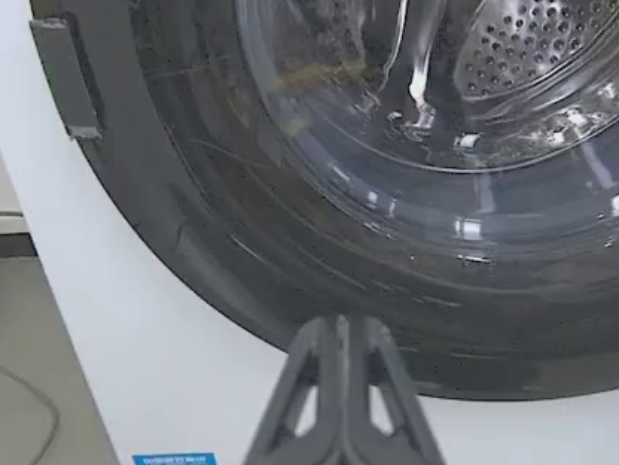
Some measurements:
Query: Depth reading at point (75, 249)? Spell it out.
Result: four hundred eighty-seven millimetres
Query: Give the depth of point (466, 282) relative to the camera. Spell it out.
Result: four hundred forty-nine millimetres
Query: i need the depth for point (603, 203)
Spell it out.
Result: four hundred fifty-eight millimetres
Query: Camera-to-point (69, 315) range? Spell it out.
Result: five hundred eighteen millimetres
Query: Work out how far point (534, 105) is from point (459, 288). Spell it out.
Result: one hundred twenty-seven millimetres
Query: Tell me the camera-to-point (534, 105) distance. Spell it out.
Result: four hundred sixty-three millimetres
